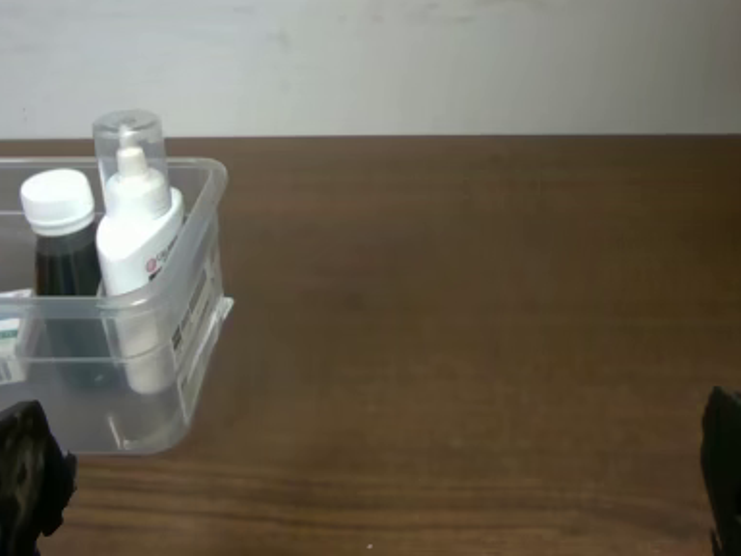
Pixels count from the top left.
| depth to the white bottle (centimetres) | 29.1 |
